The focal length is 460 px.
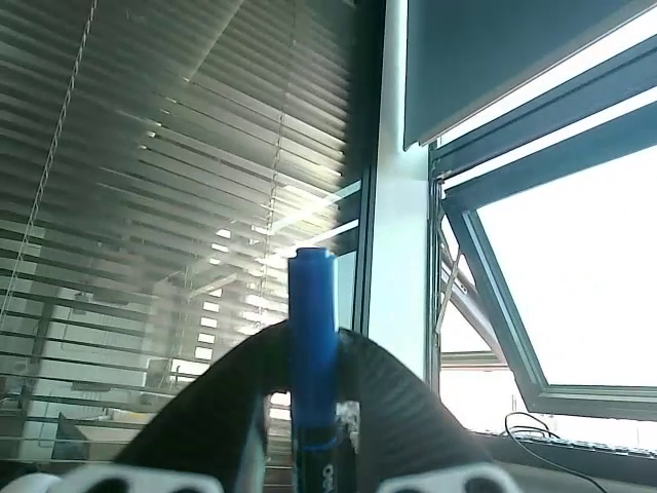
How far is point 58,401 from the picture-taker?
551mm

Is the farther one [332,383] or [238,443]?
[332,383]

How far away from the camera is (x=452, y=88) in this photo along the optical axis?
0.86 meters

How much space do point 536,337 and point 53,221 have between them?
843 mm

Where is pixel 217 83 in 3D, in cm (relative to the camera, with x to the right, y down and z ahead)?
(-20.8, -27.3, 77.6)

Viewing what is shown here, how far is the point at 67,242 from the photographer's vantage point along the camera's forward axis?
59.7 cm

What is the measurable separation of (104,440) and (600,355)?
79.2 centimetres

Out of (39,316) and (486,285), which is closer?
(39,316)

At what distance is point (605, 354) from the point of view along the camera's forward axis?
2.688ft

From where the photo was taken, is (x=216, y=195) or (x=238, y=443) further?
(x=216, y=195)

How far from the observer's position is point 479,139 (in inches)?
37.43

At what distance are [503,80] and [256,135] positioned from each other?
42.7 cm

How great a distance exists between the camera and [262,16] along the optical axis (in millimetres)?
863

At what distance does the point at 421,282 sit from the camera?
0.89 meters

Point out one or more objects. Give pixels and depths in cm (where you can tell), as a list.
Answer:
- pen (312, 330): 11.9 cm
- bright tilted window (554, 289)

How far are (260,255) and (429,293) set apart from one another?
341mm

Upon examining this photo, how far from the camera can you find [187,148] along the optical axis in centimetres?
72.4

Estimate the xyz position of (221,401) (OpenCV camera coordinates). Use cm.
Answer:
(-2.6, 3.3, 9.9)
